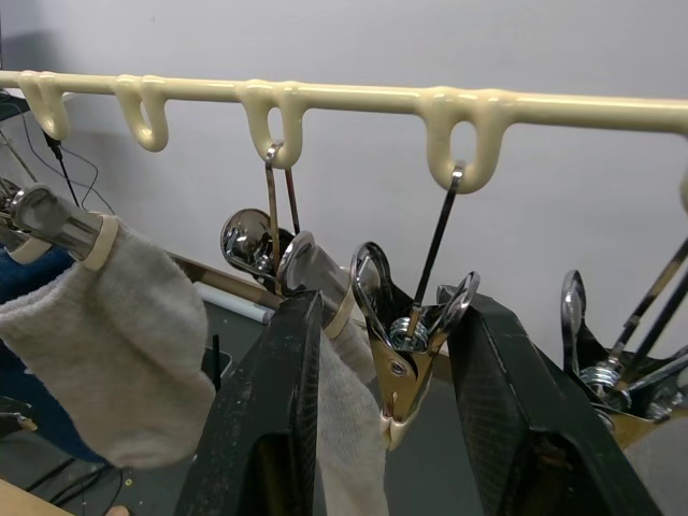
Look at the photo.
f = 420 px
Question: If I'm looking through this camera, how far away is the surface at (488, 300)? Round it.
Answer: 0.09 metres.

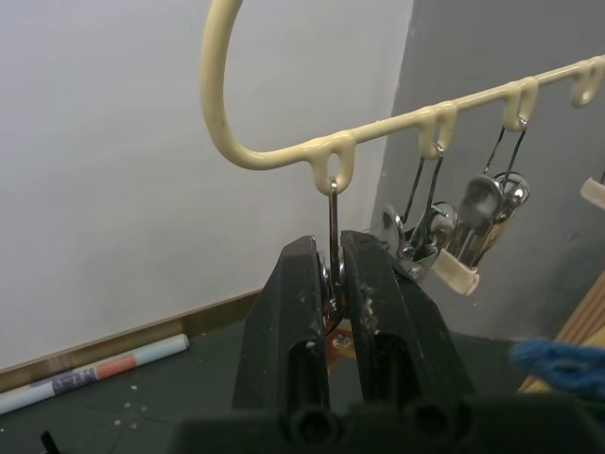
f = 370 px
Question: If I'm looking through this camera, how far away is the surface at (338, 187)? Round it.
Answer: 0.12 metres.

